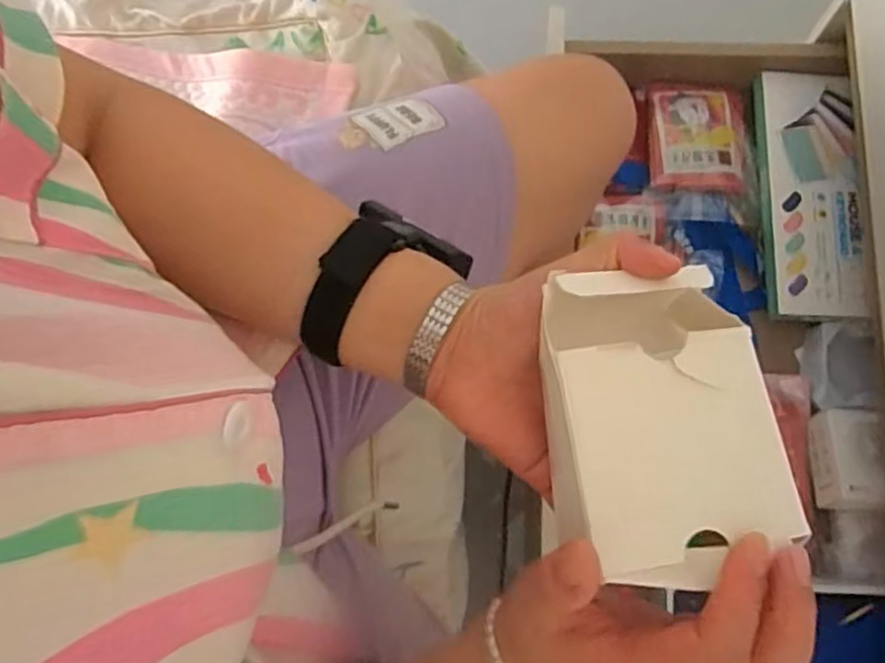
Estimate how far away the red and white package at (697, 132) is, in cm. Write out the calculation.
Endpoints: (696, 86), (697, 191)
Physical size ≈ 13.6 cm
Size in pixels = √((697 − 696)² + (191 − 86)²) = 105 px
Focal length ≈ 680 px
Distance = focal length × physical size / size in pixels = 680 × 13.6 / 105 = 88.1 cm
